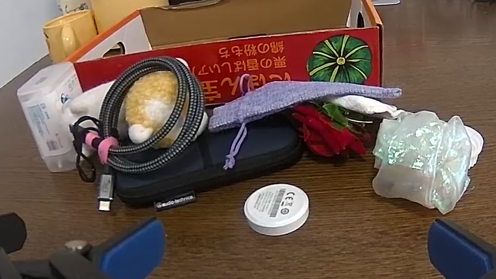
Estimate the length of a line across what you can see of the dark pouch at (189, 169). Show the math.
Physical size ~ 13.8 cm
Opposite edges: (118, 196), (296, 131)
Size in the image = sqrt((296 - 118)**2 + (196 - 131)**2) = 189 px
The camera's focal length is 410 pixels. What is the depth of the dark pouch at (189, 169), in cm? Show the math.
Depth = focal length * physical size / size in the image = 410 * 13.8 / 189 = 29.9 cm
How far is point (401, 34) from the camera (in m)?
0.543
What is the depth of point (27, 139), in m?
0.394
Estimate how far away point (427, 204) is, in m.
0.231
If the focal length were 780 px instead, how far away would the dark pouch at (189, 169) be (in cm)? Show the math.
Depth = focal length * physical size / size in the image = 780 * 13.8 / 189 = 57.0 cm
